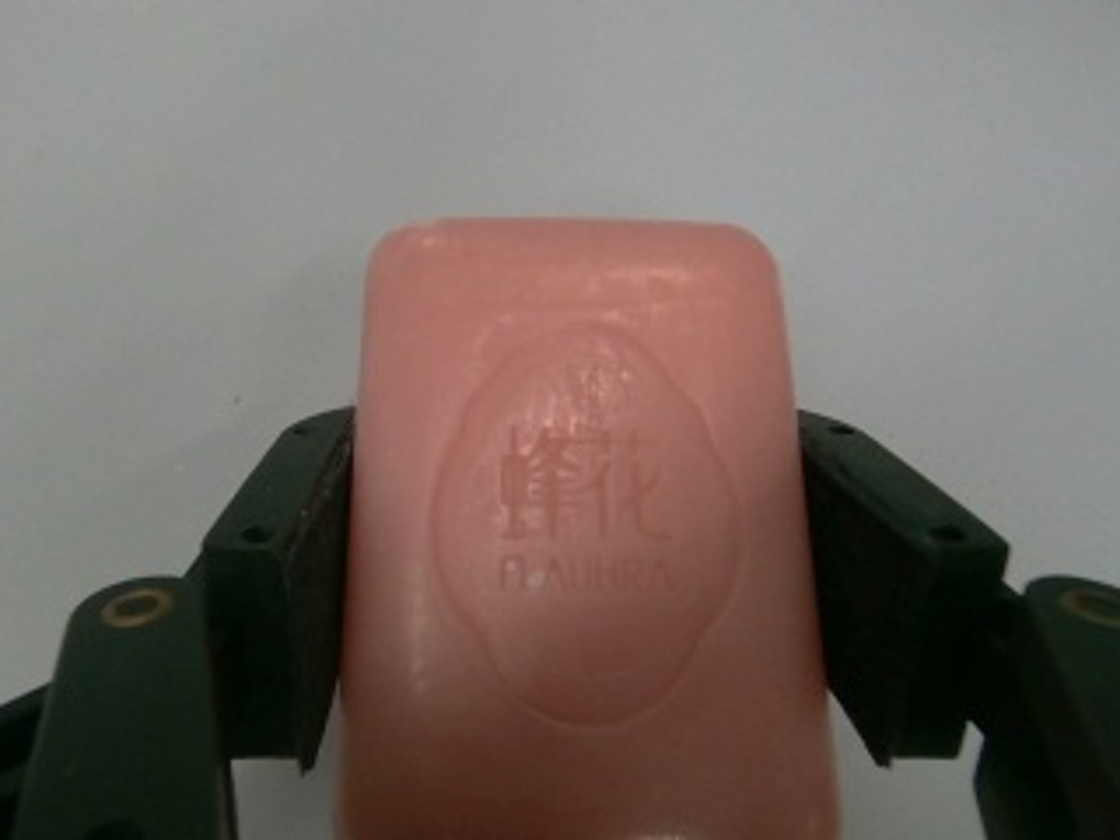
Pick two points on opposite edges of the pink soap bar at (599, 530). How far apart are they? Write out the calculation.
Real span ≈ 4.6 cm
Endpoints: (351, 530), (803, 530)
Span in the image = 803 − 351 = 452 px
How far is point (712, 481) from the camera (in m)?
0.076
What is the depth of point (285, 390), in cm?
12.1
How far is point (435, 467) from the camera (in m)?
0.076
